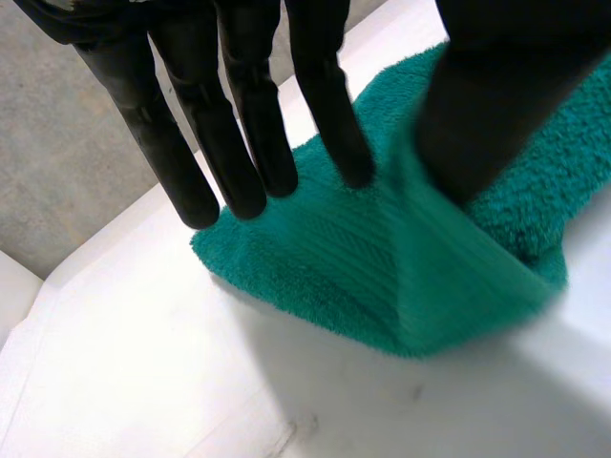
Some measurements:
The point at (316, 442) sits 13.3 cm from the camera.
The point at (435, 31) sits 38.0 cm from the camera.
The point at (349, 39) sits 60.3 cm from the camera.
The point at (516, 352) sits 12.4 cm from the camera.
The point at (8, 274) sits 54.1 cm from the camera.
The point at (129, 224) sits 52.9 cm from the camera.
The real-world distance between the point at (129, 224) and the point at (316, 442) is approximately 47.8 cm.
